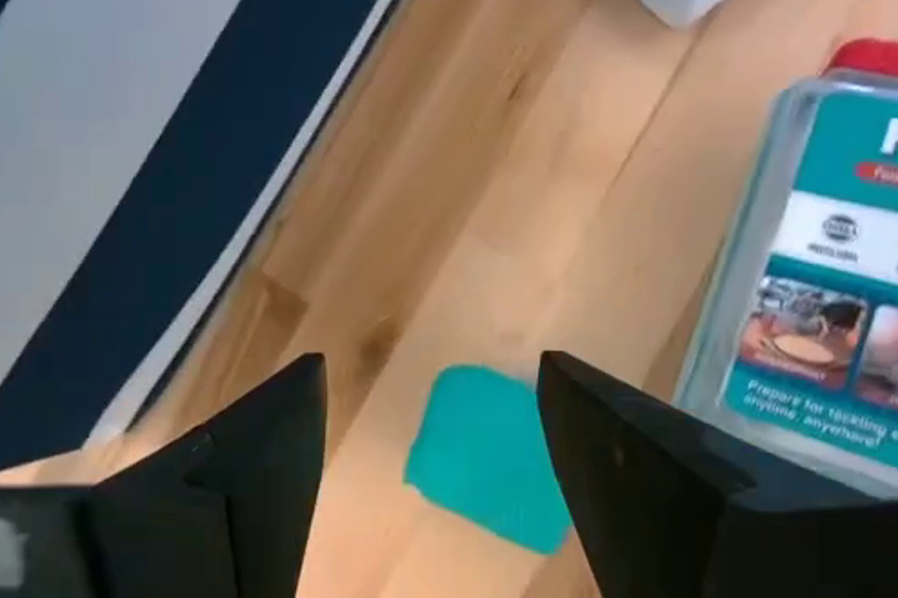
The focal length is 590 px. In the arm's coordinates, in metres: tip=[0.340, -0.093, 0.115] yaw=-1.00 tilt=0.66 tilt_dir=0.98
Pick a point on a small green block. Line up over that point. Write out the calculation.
Small green block: at (486, 457)
Going straight down, the gripper lands at: (495, 398)
Error right in the image ~ -0.004 m
Error up in the image ~ -0.019 m
Image right, in the arm's axes = (cos(yaw), sin(yaw)) = (cos(-1.00), sin(-1.00)) = (0.540, -0.841)
Image up, in the arm's axes = (-sin(yaw), cos(yaw)) = (0.841, 0.540)
Move = error right * image right + error up * image up = -0.004 * (0.540, -0.841) + (-0.019) * (0.841, 0.540) = (-0.018, -0.007) m
New position = tip + move = (0.340, -0.093) + (-0.018, -0.007) = (0.322, -0.100) m
Distance to move = sqrt((-0.018)**2 + (-0.007)**2) = 0.019 m
Already lined up (within 0.02 m)? 0.019 < 0.02, so yes
